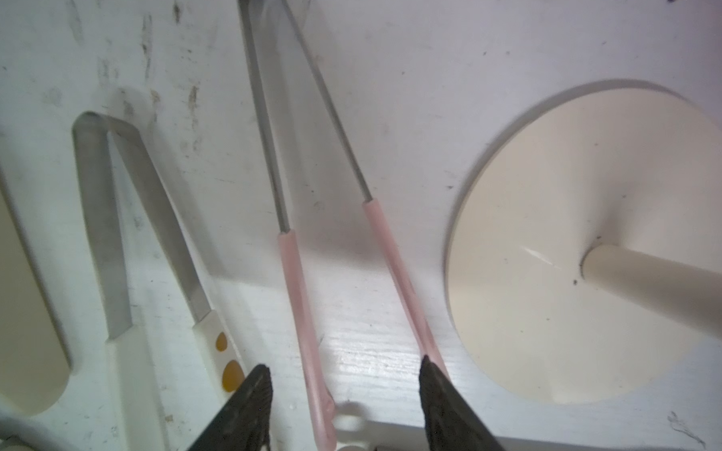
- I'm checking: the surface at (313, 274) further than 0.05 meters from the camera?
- Yes
